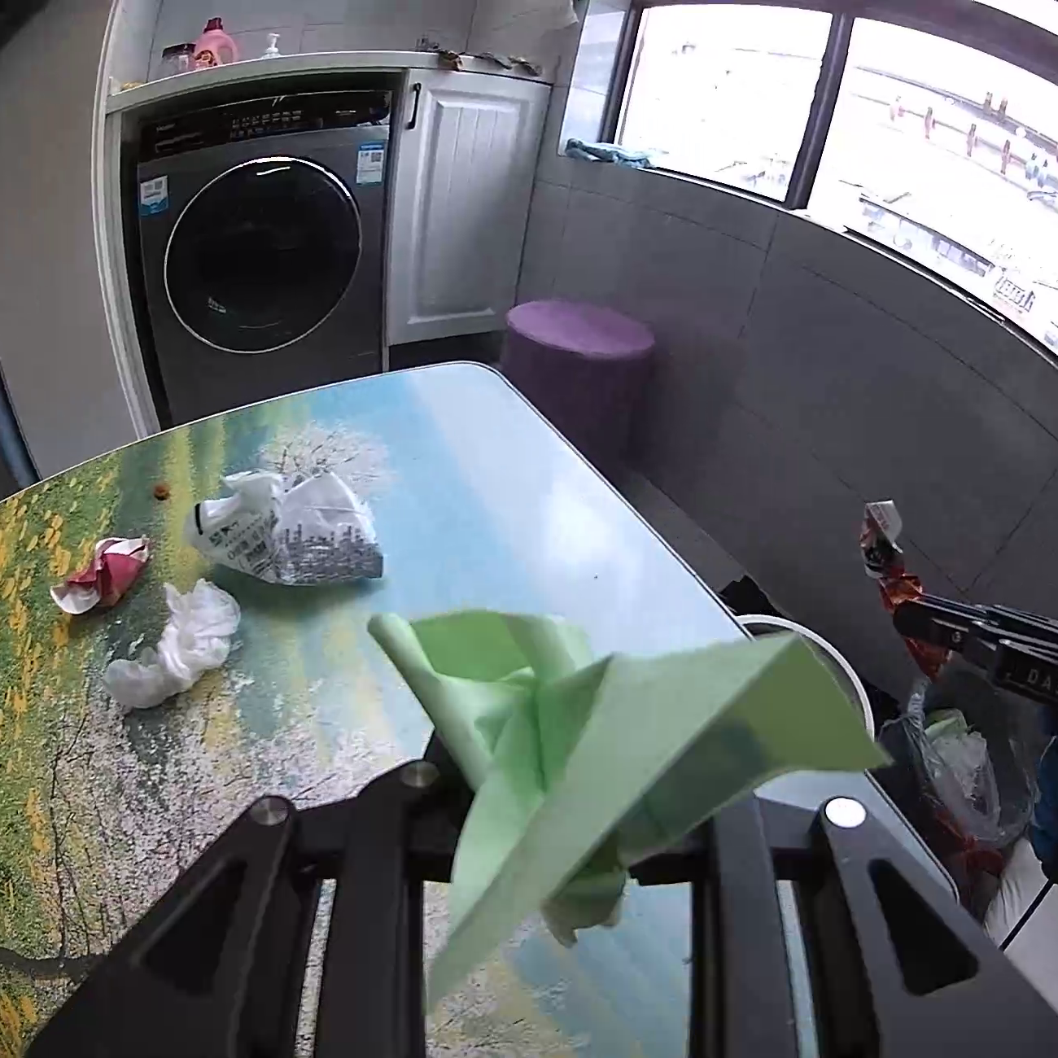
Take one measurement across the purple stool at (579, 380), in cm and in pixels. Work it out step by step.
Real span ≈ 28.0 cm
Endpoints: (501, 359), (638, 396)
Span in the image = √((638 - 501)² + (396 - 359)²) = 142 px
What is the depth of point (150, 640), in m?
0.205
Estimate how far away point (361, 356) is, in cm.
118.9
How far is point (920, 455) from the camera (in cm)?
62.7
